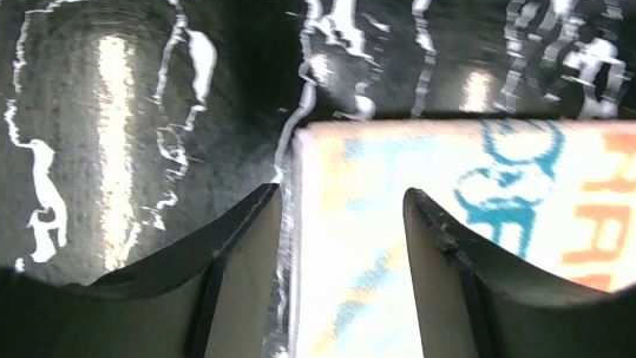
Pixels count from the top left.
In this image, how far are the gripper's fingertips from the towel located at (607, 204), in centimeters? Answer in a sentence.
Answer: The straight-line distance between the gripper tips and the towel located at (607, 204) is 16.4 cm.
